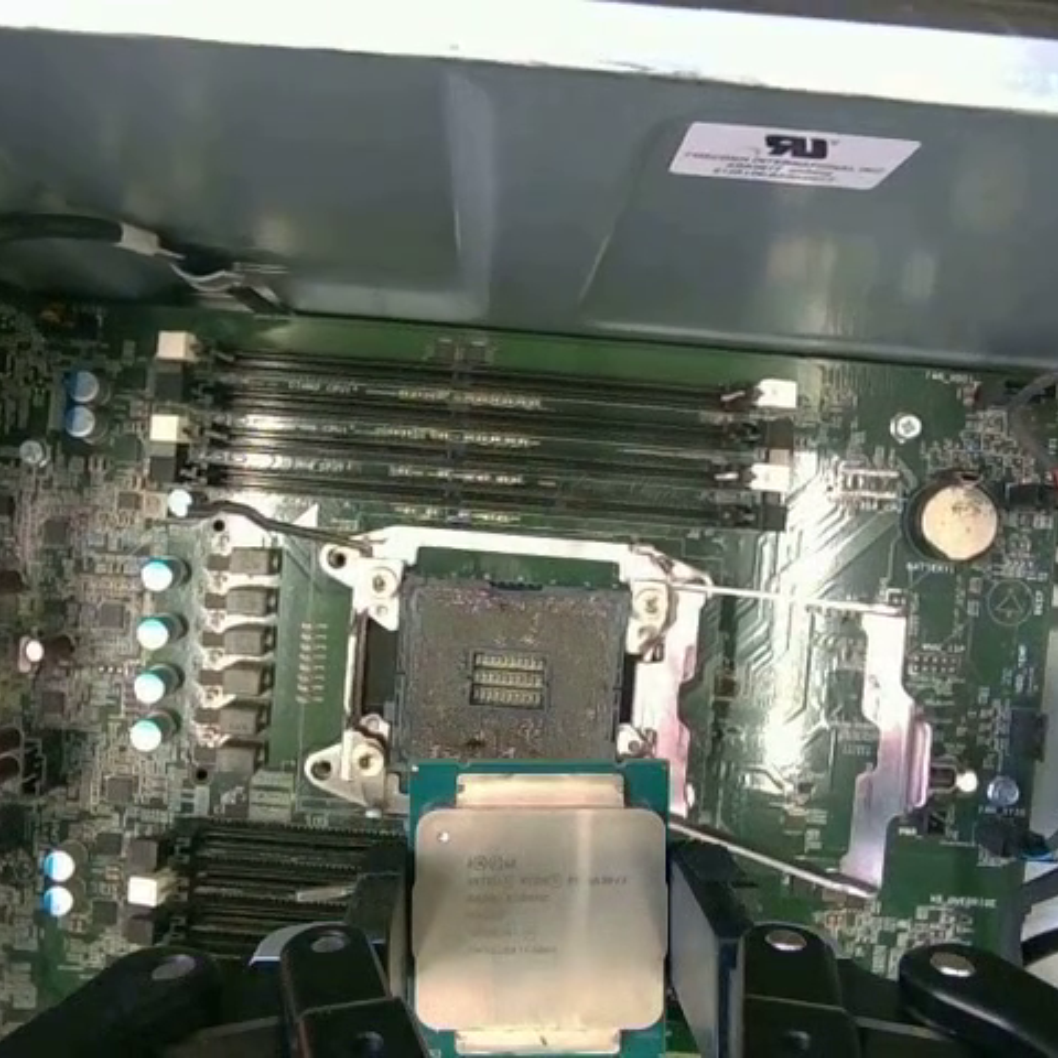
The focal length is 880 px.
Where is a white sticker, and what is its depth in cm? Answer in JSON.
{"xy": [726, 153], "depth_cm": 12.1}
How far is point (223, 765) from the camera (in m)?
0.23
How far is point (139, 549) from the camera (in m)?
0.23
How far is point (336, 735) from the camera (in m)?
0.23
